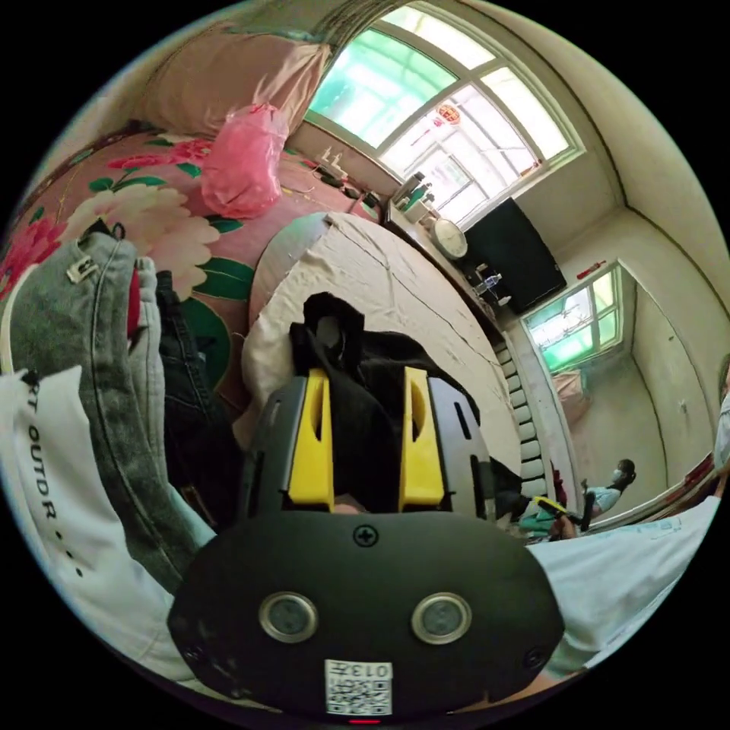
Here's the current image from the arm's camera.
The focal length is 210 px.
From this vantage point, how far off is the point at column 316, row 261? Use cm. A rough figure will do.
52 cm or so.
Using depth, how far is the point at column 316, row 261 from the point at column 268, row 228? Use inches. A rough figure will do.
That's roughly 12 in.
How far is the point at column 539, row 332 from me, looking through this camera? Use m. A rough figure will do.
1.82 m, roughly.
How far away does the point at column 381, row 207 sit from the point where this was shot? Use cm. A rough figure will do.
Its depth is about 153 cm.
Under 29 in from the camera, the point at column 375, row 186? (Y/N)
N
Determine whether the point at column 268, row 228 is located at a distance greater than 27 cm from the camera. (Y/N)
Y
